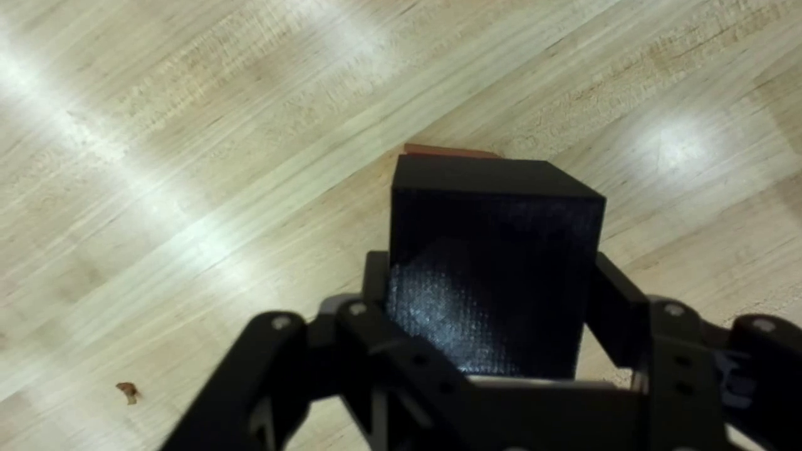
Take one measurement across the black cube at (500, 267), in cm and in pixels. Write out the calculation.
Physical span: about 6.3 cm
Edge pixels: (389, 258), (589, 275)
Span in the image = sqrt((589 - 389)^2 + (275 - 258)^2) = 201 px
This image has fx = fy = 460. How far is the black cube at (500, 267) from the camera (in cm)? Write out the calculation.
Depth = focal length * physical span / span in the image = 460 * 6.3 / 201 = 14.4 cm
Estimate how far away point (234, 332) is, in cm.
29.3
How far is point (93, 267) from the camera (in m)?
0.282
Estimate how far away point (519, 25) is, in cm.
24.2
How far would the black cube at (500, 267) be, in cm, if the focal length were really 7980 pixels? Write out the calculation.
Depth = focal length * physical span / span in the image = 7980 * 6.3 / 201 = 250.1 cm
